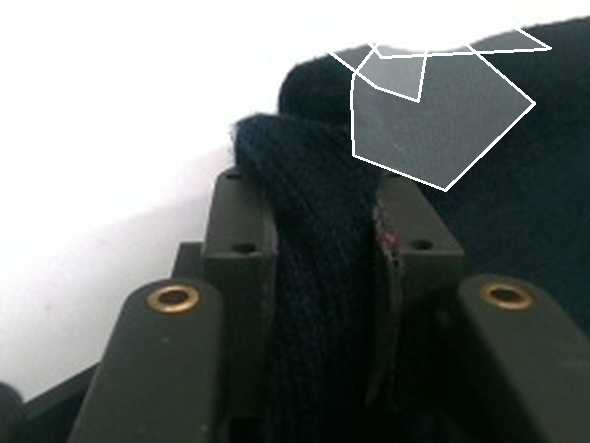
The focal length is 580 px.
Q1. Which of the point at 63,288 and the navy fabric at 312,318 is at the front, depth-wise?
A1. navy fabric at 312,318

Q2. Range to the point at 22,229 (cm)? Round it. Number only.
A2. 12

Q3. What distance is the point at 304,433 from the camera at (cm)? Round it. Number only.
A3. 9

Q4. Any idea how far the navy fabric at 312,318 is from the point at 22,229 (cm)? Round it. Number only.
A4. 7

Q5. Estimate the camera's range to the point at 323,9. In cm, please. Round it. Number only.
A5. 19

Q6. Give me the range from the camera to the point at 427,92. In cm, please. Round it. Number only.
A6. 15

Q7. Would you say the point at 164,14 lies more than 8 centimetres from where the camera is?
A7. yes

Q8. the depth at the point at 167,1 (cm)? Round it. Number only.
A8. 17

